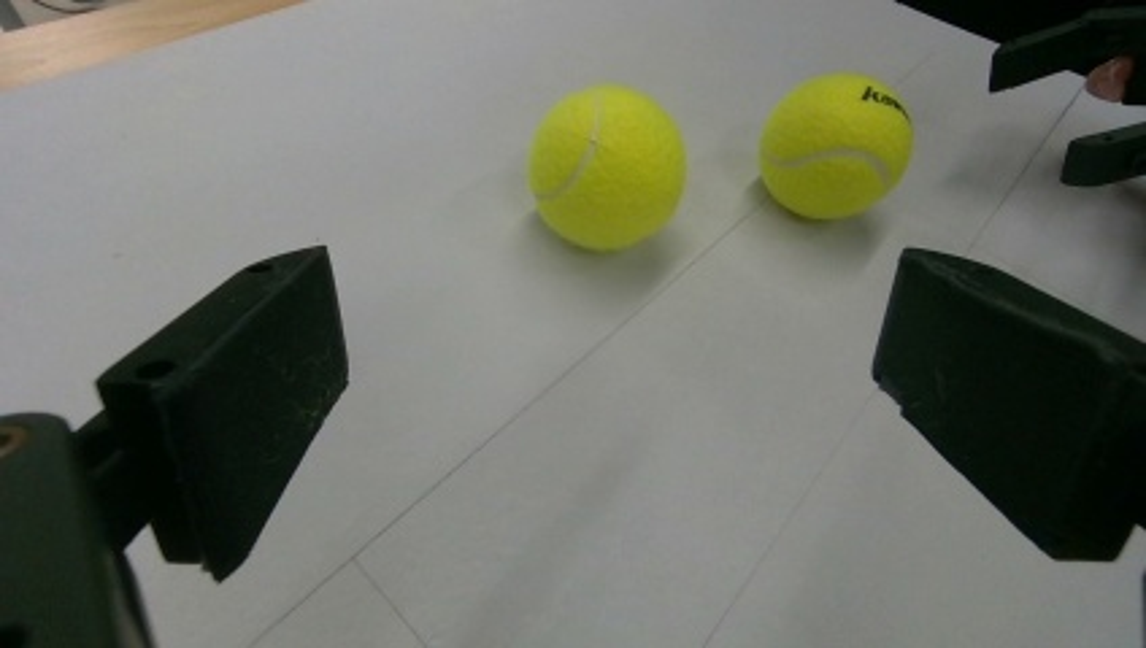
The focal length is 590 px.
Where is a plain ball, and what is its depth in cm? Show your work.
Position in the image: (606, 166)
Edge pixels: (606, 85), (606, 249)
Apparent size = 249 - 85 = 164 px
Actual size ~ 6.3 cm
Depth = focal length * actual size / apparent size = 590 * 6.3 / 164 = 22.7 cm
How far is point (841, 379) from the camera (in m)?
0.237
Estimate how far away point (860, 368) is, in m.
0.242
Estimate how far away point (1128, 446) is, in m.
0.061
